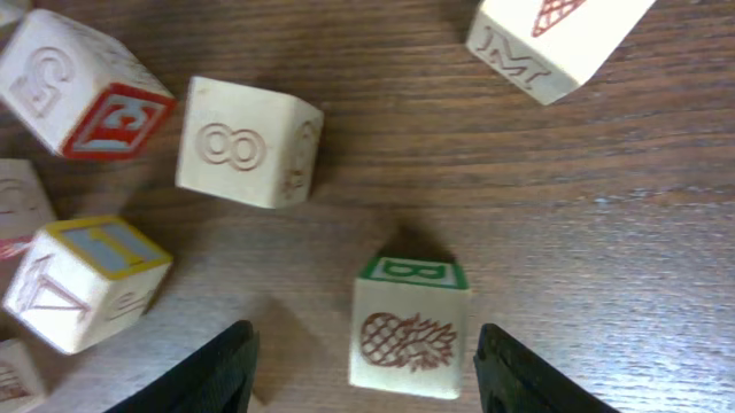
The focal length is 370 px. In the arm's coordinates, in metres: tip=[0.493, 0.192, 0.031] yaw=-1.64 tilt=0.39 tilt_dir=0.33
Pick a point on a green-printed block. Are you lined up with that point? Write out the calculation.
Green-printed block: pixel (392, 270)
Spot straight below the gripper: (365, 336)
Gap right in the image ≈ 0.006 m
Gap up in the image ≈ 0.015 m
Image right, in the arm's axes = (cos(yaw), sin(yaw)) = (cos(-1.64), sin(-1.64)) = (-0.069, -0.998)
Image up, in the arm's axes = (-sin(yaw), cos(yaw)) = (0.998, -0.069)
Move = gap right · image right + gap up · image up = 0.006 · (-0.069, -0.998) + 0.015 · (0.998, -0.069) = (0.015, -0.007) m
Target = tip + move = (0.493, 0.192) + (0.015, -0.007) = (0.508, 0.185) m
Length of the move = √(0.015² + (-0.007)²) = 0.017 m
Lined up (within 0.02 m)? 0.017 < 0.02, so yes
